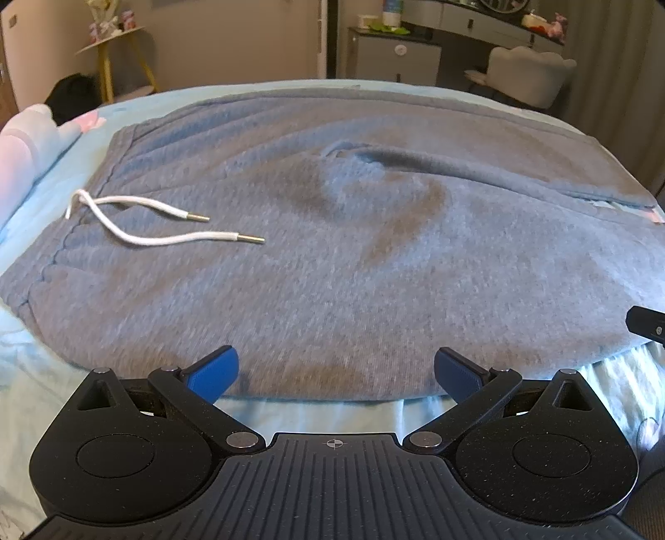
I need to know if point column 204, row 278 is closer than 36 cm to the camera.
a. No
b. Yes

b

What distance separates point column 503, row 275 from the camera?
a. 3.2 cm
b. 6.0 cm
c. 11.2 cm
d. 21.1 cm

d

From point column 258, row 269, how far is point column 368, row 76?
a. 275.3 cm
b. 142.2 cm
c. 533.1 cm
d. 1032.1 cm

b

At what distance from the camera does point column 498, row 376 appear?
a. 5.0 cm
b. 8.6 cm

b

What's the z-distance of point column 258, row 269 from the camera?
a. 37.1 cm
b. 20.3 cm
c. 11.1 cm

b

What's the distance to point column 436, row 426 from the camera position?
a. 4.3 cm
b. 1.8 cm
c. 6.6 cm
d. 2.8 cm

c

